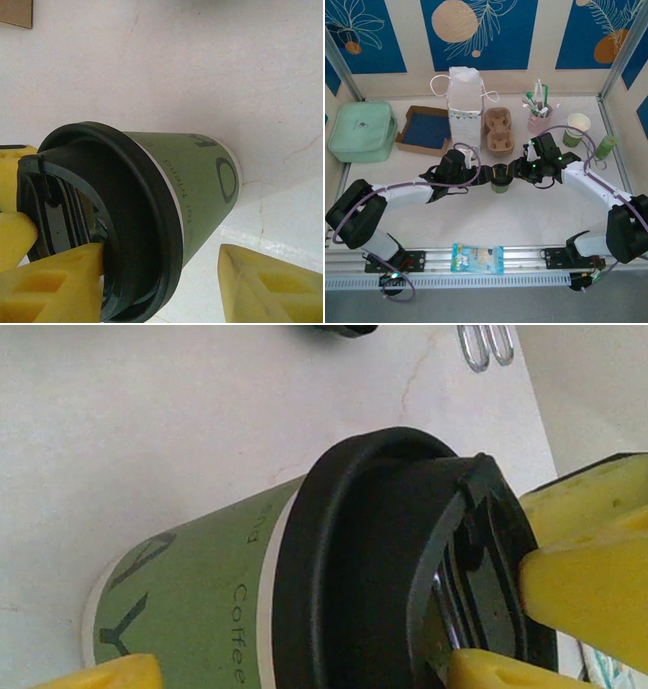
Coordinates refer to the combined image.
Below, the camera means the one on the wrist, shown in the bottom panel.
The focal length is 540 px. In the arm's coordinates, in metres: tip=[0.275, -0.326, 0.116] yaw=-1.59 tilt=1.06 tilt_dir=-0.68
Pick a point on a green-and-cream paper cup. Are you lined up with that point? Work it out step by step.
Green-and-cream paper cup: pixel (209, 619)
Spot straight below the gripper: (301, 680)
Offset right in the picture ≈ -0.001 m
Offset up in the picture ≈ 0.012 m
Picture right, in the arm's axes = (cos(yaw), sin(yaw)) = (cos(-1.59), sin(-1.59)) = (-0.019, -1.000)
Picture up, in the arm's axes = (-sin(yaw), cos(yaw)) = (1.000, -0.019)
Move = offset right * picture right + offset up * picture up = -0.001 * (-0.019, -1.000) + 0.012 * (1.000, -0.019) = (0.012, 0.001) m
New position = tip + move = (0.275, -0.326) + (0.012, 0.001) = (0.287, -0.325) m
Length of the move = sqrt(0.012^2 + 0.001^2) = 0.012 m
Lined up (within 0.02 m)? 0.012 < 0.02, so yes
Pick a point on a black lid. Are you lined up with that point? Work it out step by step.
Black lid: pixel (367, 605)
Spot straight below the gripper: (301, 680)
Offset right in the picture ≈ 0.003 m
Offset up in the picture ≈ 0.012 m
Picture right, in the arm's axes = (cos(yaw), sin(yaw)) = (cos(-1.59), sin(-1.59)) = (-0.019, -1.000)
Picture up, in the arm's axes = (-sin(yaw), cos(yaw)) = (1.000, -0.019)
Move = offset right * picture right + offset up * picture up = 0.003 * (-0.019, -1.000) + 0.012 * (1.000, -0.019) = (0.012, -0.003) m
New position = tip + move = (0.275, -0.326) + (0.012, -0.003) = (0.287, -0.329) m
Length of the move = sqrt(0.012^2 + (-0.003)^2) = 0.012 m
Lined up (within 0.02 m)? 0.012 < 0.02, so yes
